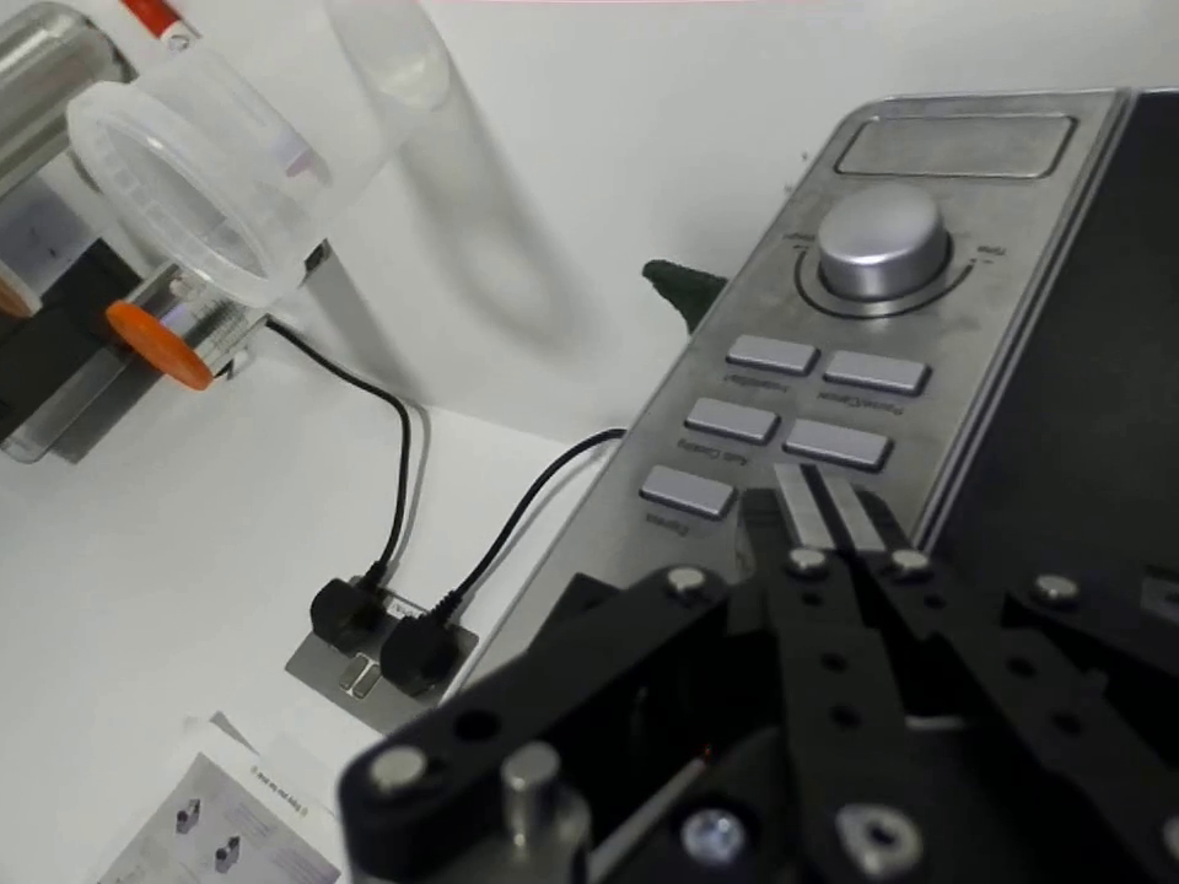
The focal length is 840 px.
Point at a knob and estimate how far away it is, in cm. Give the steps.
Location: (882, 241)
Edges: (821, 264), (941, 221)
Apparent size = √((941 − 821)² + (264 − 221)²) = 127 px
True size ≈ 3.0 cm
Depth = focal length × true size ÷ apparent size = 840 × 3.0 ÷ 127 = 19.8 cm
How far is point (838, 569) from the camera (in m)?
0.127
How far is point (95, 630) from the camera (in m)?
0.755
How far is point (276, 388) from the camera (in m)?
0.880
